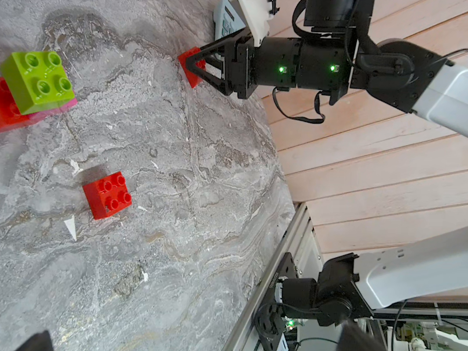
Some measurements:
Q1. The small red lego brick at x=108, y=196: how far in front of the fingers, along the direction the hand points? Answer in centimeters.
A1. Around 16.1cm

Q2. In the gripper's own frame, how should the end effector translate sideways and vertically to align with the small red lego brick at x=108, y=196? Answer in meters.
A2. 0.077m to the left; 0.046m down

